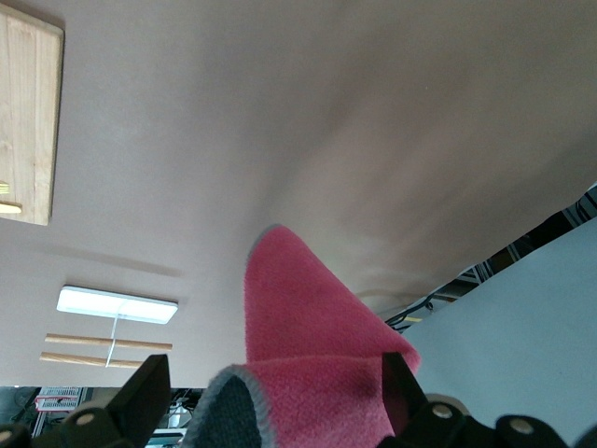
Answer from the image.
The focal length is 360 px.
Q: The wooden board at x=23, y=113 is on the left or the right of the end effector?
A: Should be left.
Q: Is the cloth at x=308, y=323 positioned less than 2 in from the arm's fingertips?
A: Yep
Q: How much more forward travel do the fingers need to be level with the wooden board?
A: About 10.6 in, forward only.
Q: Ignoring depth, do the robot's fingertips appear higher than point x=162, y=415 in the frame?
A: Yep.
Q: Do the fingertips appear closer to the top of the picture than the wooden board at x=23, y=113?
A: Nope.
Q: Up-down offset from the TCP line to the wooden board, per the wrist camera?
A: That's 6.2 in up, gripper frame.
